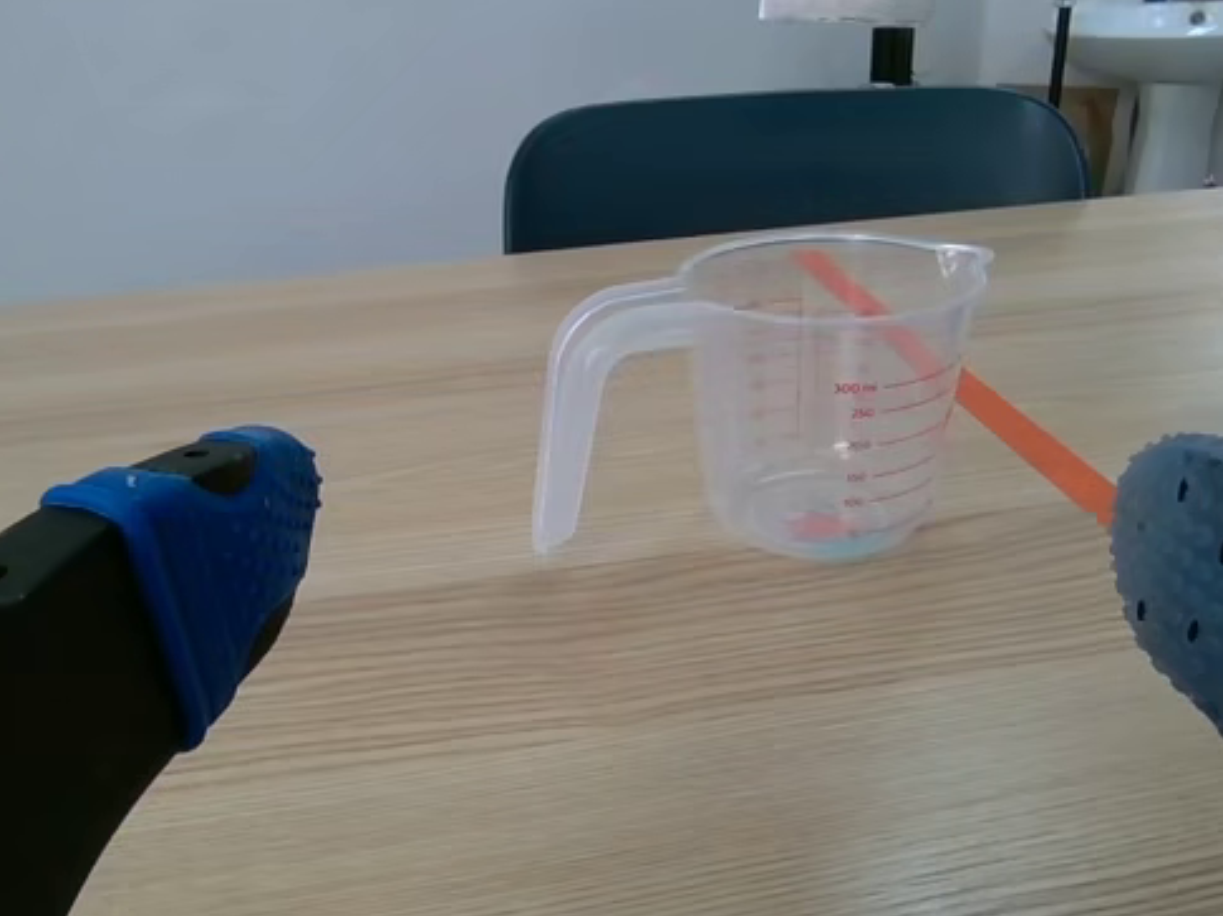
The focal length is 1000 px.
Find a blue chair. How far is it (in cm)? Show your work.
Position in the image: (788, 160)
Endpoints: (504, 183), (1072, 129)
Size in the image = √((1072 - 504)² + (183 - 129)²) = 571 px
True size ≈ 42.9 cm
Depth = focal length × true size / size in the image = 1000 × 42.9 / 571 = 75.1 cm
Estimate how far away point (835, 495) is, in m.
0.31
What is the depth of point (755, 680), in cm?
27.4
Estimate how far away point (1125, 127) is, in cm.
245.0
